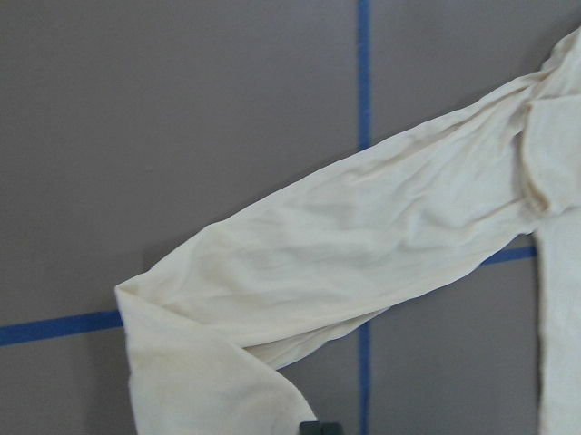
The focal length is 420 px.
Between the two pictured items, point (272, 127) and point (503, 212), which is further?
point (503, 212)

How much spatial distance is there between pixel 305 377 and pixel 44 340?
0.16m

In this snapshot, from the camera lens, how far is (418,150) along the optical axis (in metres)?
0.31

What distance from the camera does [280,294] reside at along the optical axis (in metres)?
0.27

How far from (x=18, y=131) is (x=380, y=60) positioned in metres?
0.23

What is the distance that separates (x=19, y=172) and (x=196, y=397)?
141 mm

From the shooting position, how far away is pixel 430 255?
323mm

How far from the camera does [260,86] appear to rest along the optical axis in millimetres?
260

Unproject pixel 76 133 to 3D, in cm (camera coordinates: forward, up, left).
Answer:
(21.9, 4.5, 11.1)

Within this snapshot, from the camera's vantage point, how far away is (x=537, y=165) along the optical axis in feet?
1.21

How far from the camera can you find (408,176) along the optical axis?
0.31 metres

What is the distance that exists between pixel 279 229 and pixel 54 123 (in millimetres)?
136

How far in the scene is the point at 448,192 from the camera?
32.8cm

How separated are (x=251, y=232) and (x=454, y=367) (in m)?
0.21

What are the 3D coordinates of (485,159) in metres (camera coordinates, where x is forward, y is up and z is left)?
(0.343, 0.050, -0.158)

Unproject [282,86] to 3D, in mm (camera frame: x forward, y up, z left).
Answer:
(266, 84, 5)

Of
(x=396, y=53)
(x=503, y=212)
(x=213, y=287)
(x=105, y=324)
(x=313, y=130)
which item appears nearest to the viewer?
(x=105, y=324)

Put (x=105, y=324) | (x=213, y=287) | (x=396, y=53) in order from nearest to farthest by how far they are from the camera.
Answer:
1. (x=105, y=324)
2. (x=213, y=287)
3. (x=396, y=53)

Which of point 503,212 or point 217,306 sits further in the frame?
point 503,212

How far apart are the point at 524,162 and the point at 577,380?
229mm

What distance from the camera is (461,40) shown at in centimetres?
32.8

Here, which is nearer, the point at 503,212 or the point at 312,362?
the point at 312,362

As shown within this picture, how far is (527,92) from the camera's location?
363 millimetres
